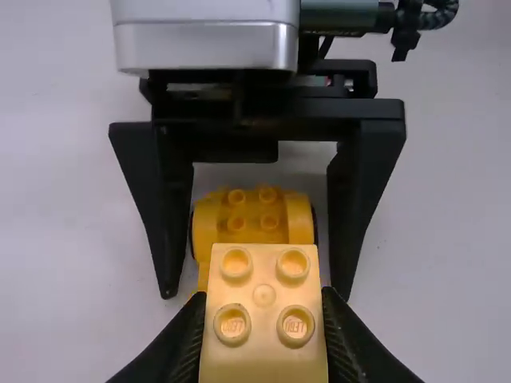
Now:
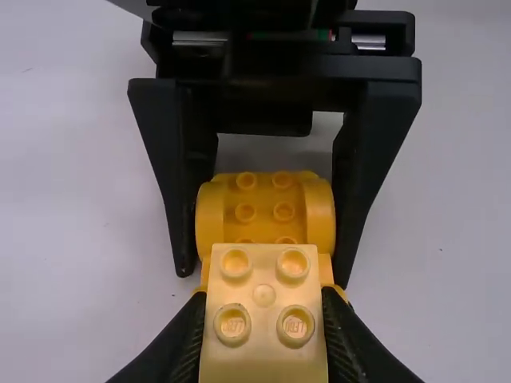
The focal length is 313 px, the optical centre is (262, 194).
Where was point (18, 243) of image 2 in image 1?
[28, 227]
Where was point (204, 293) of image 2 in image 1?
on the gripper
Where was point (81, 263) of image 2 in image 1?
[76, 245]
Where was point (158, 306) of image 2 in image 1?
[135, 280]
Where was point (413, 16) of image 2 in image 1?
moved
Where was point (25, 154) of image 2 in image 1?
[41, 156]
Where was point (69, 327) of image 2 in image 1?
[61, 294]
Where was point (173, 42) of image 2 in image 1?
moved
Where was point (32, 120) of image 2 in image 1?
[49, 129]
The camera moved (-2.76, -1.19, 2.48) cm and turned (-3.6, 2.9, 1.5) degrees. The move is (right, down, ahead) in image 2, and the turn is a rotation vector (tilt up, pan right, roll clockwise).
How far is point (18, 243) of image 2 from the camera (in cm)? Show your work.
Match in image 1: (28, 227)
Lens distortion: small
Without the rotation = (28, 227) rotated by (3.6, -2.9, -1.5) degrees = (4, 215)
Disparity in y = 215 - 243 = -28 px
Pixels from centre = 215 - 194 = 21 px
Depth = (focal length × move down - pixels from centre × move ahead) / disparity = (313 × (-1.19) - 21 × 2.48) / (-28) = (-372.47 - 52.08) / (-28) = -424.55 / (-28) = 15.2 cm
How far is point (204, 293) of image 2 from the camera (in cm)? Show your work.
Match in image 1: it moves with the camera, so can't triangulate
Estimated depth ≈ 8.9 cm
